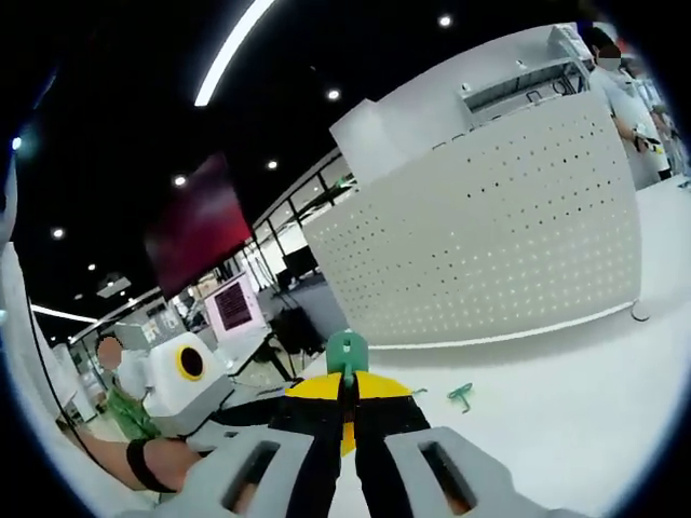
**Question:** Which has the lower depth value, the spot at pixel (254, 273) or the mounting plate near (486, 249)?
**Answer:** mounting plate near (486, 249)

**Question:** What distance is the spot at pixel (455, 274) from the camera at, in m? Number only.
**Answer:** 0.380

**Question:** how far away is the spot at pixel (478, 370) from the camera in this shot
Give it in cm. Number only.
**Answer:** 32.5

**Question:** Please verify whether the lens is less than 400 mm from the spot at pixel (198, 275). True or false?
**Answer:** False.

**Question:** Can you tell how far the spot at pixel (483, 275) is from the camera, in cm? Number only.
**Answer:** 34.8

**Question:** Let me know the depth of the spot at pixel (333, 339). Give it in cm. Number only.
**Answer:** 13.1

